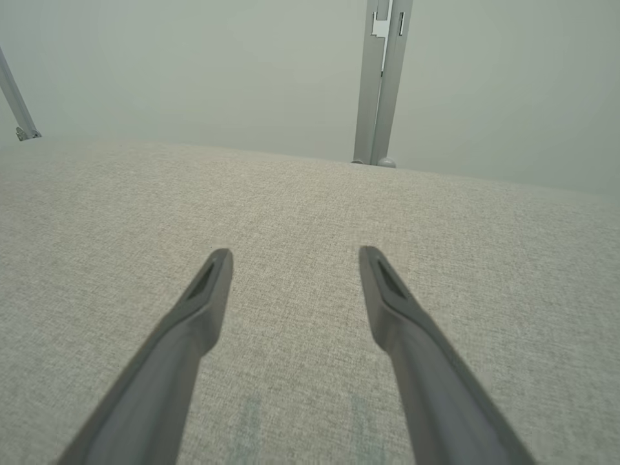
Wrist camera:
the surface at x=283, y=257 z distance from camera: 0.223 m
the surface at x=249, y=30 depth (from camera): 0.603 m
camera-to-surface at x=104, y=226 distance: 0.251 m
the surface at x=195, y=143 distance to camera: 0.783 m
depth reading for the surface at x=47, y=220: 0.258 m
the surface at x=442, y=160 depth (from camera): 0.668 m
